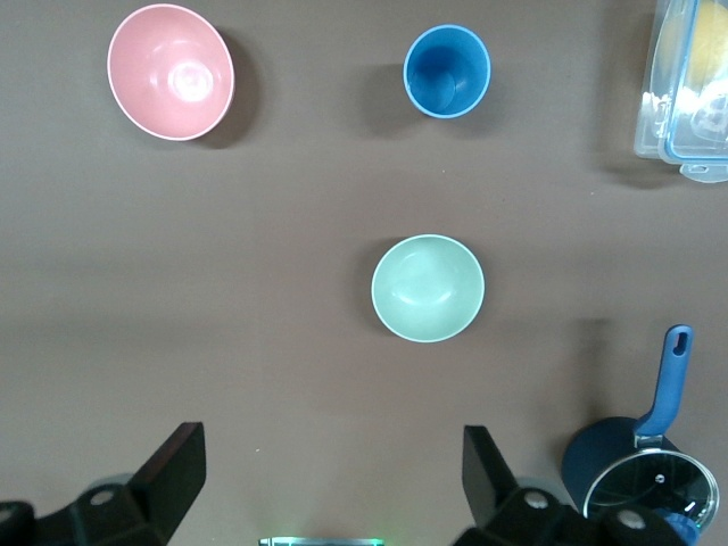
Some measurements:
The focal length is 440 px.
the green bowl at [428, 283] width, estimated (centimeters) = 14
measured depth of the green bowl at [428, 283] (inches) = 23
